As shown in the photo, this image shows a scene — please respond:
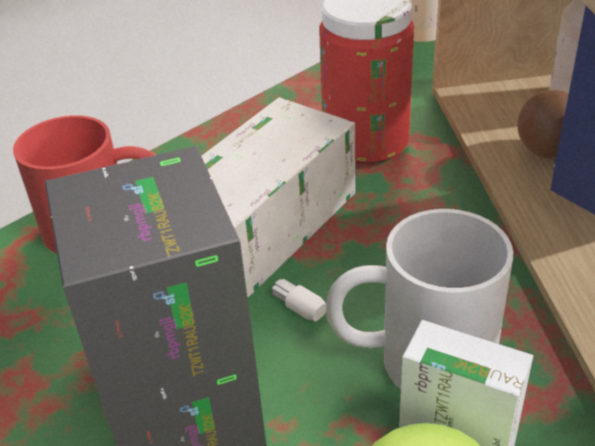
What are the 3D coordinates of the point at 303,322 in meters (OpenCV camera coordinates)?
(0.004, 0.070, 0.555)

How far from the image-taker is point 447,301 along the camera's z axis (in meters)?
0.438

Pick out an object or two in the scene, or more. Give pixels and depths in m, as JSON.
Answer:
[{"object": "plug", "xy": [300, 300], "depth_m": 0.552}, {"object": "box", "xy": [160, 301], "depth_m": 0.339}, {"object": "jar", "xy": [368, 72], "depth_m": 0.632}, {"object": "mug", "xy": [439, 262], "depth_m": 0.512}]

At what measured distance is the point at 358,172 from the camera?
687mm

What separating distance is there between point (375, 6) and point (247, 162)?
167 mm

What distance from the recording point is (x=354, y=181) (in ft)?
2.149

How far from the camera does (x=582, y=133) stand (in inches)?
23.17

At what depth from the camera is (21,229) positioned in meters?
0.650

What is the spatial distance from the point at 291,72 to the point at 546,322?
717 millimetres

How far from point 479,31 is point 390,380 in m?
0.376

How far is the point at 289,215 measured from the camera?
1.917 feet

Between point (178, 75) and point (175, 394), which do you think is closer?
point (175, 394)

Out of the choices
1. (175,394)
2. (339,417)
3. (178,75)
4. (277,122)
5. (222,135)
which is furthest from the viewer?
(178,75)

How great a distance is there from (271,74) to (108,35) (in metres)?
0.285

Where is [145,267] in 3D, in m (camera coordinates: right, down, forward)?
(-0.062, 0.018, 0.325)

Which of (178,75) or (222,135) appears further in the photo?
(178,75)

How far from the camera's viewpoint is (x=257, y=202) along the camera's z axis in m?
0.547

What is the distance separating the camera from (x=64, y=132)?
627 millimetres
